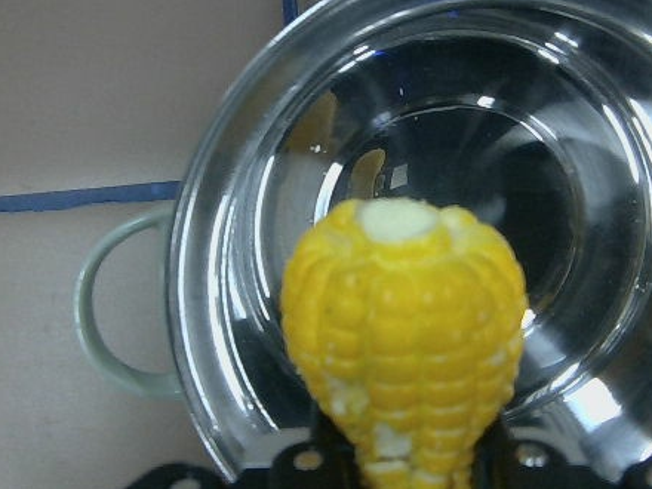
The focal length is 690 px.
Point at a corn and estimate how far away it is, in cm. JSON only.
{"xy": [405, 292], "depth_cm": 11.5}
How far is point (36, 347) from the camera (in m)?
0.38
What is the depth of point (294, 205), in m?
0.33
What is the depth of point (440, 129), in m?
0.34
